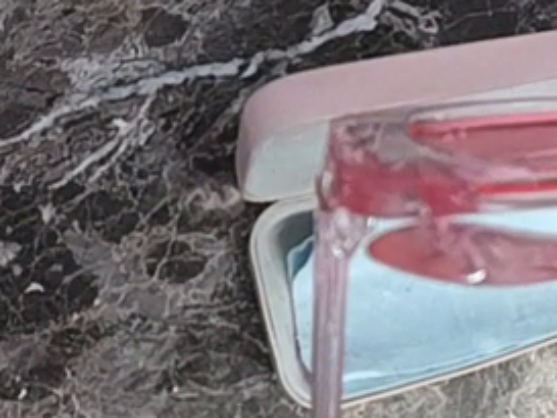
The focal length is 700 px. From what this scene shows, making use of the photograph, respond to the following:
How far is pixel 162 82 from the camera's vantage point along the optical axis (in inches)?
9.51

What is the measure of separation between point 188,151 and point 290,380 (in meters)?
0.084

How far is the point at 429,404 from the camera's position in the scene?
234 millimetres

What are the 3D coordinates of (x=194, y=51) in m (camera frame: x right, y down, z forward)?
(-0.030, -0.056, 0.245)

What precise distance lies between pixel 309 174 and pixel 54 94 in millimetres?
97

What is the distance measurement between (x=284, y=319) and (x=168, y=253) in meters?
0.044

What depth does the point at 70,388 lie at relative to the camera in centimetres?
21.9

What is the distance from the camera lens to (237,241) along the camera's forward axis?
0.235 m

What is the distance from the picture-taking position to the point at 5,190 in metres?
0.227

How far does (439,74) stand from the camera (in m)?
0.168

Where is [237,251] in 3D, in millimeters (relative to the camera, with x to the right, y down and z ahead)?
(-14, 14, 235)

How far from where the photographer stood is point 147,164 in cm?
23.6

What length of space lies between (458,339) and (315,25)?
0.408ft

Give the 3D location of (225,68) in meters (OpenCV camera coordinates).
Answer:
(-0.019, -0.050, 0.246)

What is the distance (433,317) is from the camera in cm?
23.3

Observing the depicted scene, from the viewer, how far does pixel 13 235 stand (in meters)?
0.225
